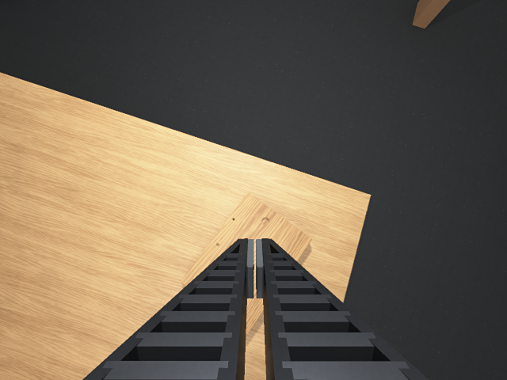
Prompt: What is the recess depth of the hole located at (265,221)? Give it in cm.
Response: 0.4 centimetres

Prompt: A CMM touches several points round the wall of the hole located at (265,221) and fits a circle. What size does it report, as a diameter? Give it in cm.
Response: 1.4 centimetres

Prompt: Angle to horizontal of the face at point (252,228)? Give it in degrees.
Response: 0 degrees

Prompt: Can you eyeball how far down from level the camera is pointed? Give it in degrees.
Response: 81 degrees

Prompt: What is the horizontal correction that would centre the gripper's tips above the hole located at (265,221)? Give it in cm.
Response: 3.4 centimetres

